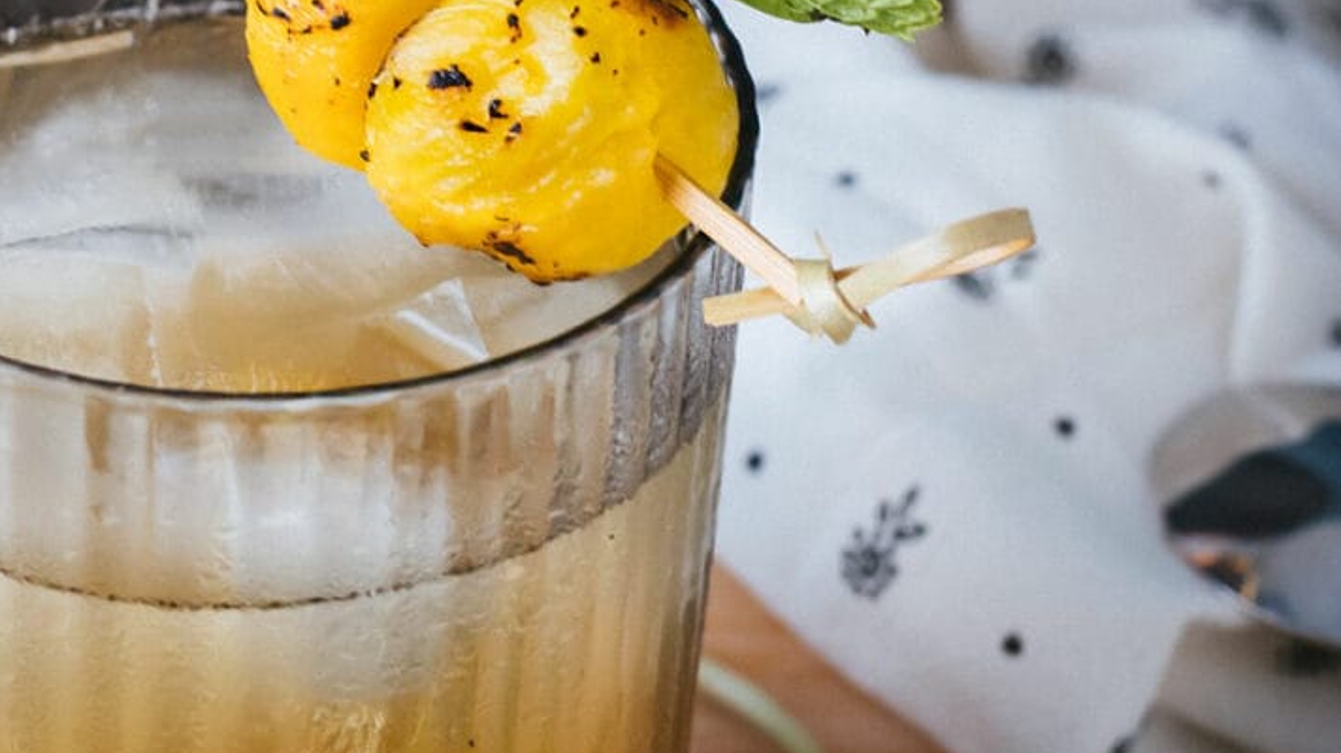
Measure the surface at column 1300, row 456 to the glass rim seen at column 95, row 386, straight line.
8.0 inches
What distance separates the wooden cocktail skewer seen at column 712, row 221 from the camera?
17.4 inches
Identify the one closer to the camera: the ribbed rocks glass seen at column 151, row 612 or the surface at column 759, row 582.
the ribbed rocks glass seen at column 151, row 612
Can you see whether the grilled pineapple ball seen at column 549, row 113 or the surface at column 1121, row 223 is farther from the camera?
the surface at column 1121, row 223
